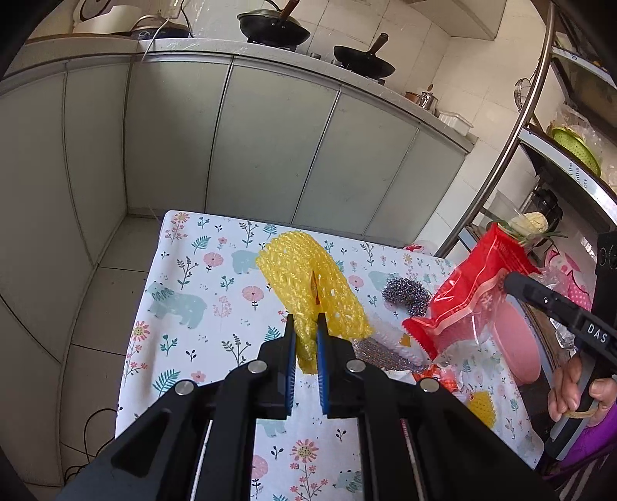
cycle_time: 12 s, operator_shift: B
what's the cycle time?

The cycle time is 12 s.

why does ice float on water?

Ice floats because it is less dense than liquid water.

What's the front-to-back distance from the surface at column 271, row 448 to the surface at column 469, row 113, relative to the camera (cm)?

74.9 cm

What's the camera's distance to the spot located at column 216, row 278 (cm)?

24.2 cm

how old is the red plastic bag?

can't tell from a photo

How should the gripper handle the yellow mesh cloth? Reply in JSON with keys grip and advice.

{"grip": "gentle pinch", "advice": "It's soft and floppy, so hold it securely and keep loose edges from snagging."}

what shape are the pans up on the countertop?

round

how far away is the surface at column 271, row 448 from the spot located at column 216, row 278
I need it in cm.

17.7 cm

